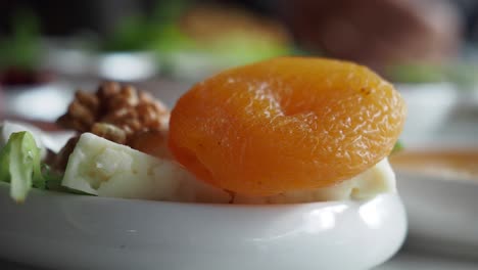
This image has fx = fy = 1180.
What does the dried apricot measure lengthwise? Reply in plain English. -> The longest visible dimension of the dried apricot is 39 millimetres.
